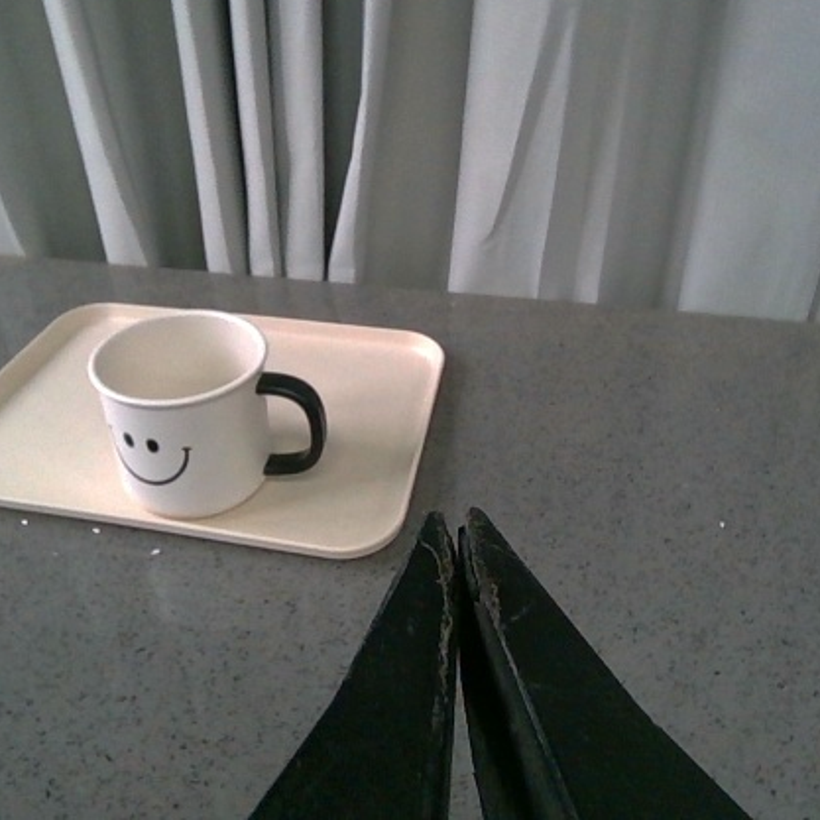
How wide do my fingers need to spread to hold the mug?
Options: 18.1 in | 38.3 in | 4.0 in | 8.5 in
4.0 in
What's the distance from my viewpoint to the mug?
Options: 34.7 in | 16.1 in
16.1 in
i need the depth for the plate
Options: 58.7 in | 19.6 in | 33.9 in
19.6 in
